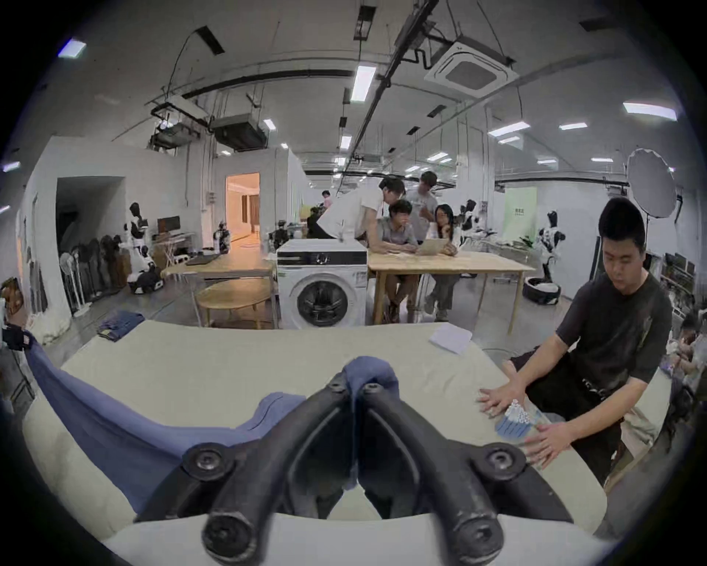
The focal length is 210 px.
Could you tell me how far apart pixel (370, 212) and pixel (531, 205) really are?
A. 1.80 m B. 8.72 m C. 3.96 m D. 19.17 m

C

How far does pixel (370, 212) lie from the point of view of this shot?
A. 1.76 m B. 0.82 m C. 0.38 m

A

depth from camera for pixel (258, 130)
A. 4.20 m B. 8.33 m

A

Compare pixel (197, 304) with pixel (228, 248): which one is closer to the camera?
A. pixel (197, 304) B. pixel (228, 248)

A

